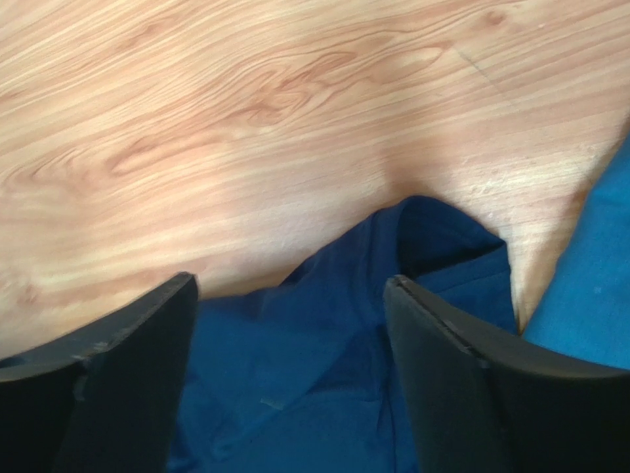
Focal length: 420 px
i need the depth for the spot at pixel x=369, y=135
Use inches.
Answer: 10.8 inches.
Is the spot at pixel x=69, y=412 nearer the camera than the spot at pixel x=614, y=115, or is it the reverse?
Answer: The spot at pixel x=69, y=412.
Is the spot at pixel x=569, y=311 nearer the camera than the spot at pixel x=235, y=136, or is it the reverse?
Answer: The spot at pixel x=569, y=311.
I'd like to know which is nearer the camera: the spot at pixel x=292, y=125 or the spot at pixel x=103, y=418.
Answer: The spot at pixel x=103, y=418.
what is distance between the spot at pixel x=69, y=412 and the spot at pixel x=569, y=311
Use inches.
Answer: 9.8 inches.
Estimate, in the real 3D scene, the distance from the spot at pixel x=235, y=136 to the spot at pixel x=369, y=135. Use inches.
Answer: 3.7 inches.
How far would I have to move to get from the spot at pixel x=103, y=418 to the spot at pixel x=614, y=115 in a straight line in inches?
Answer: 11.0 inches.
